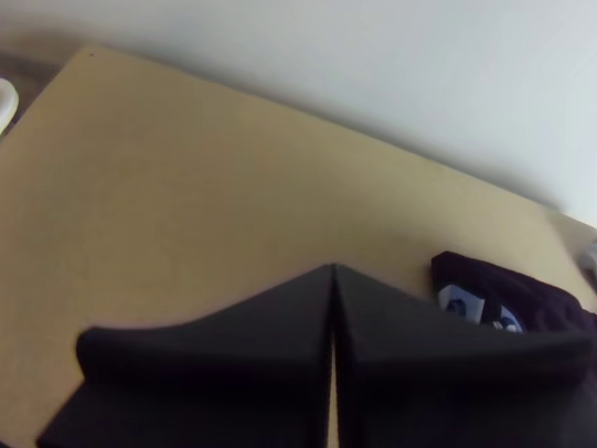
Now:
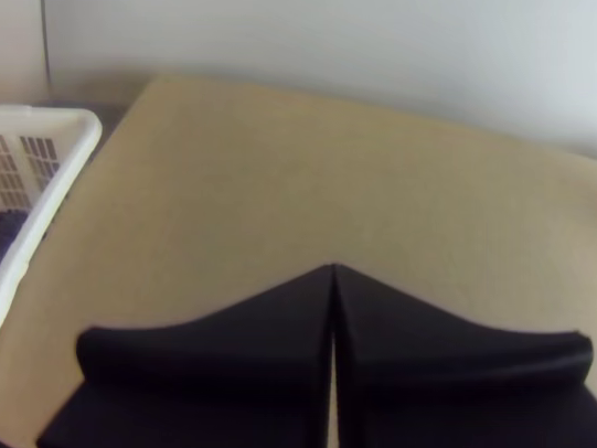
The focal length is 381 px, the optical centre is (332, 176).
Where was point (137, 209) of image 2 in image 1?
[37, 195]
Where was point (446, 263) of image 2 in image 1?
hidden
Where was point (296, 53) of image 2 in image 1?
[227, 40]
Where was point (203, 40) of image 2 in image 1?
[138, 12]
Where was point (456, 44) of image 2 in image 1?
[392, 57]
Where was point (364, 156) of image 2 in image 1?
[268, 164]
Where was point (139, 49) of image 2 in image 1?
[76, 11]
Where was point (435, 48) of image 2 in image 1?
[370, 57]
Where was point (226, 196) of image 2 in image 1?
[122, 193]
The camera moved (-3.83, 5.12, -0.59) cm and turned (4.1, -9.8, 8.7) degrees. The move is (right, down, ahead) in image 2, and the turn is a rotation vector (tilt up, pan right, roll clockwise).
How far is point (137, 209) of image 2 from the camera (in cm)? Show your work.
Same point in image 1: (37, 195)
Lens distortion: too large to triangulate
Depth by eye ≈ 35.5 cm
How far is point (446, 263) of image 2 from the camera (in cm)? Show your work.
Same point in image 1: hidden, so can't triangulate
Depth by eye ≈ 38.1 cm
